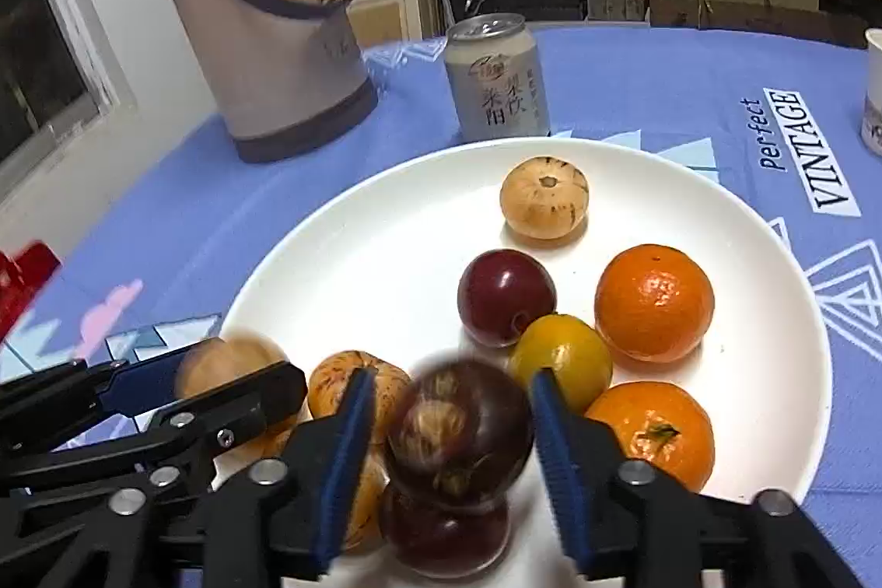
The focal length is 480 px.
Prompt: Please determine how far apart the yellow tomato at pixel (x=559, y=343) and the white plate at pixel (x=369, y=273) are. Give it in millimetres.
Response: 127

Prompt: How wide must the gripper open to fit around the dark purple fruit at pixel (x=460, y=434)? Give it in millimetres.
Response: 34

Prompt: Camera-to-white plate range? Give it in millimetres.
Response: 252

